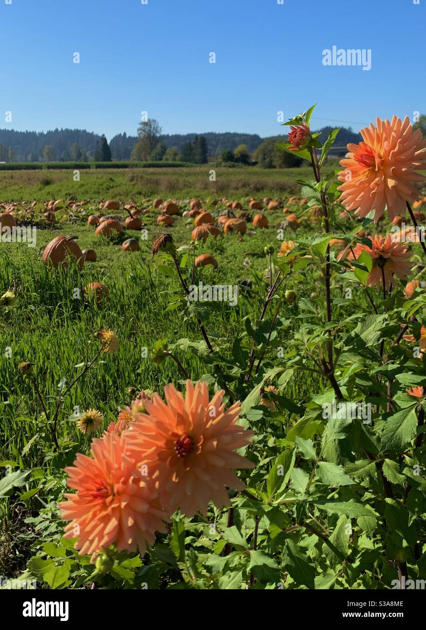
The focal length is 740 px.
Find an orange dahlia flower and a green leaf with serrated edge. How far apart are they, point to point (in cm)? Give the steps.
Orange dahlia flower: pixel (190, 447), depth ~ 74.3 cm
Green leaf with serrated edge: pixel (346, 508), depth ~ 84.3 cm
Difference in the image plane ~ 19.4 cm
Depth difference = 84.3 - 74.3 = 10.0 cm
Total distance = sqrt(difference in the image plane**2 + depth difference**2) = sqrt(19.4**2 + 10.0**2) = 21.8 cm
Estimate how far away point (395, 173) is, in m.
0.99
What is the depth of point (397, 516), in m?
0.91
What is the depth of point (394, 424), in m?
0.91
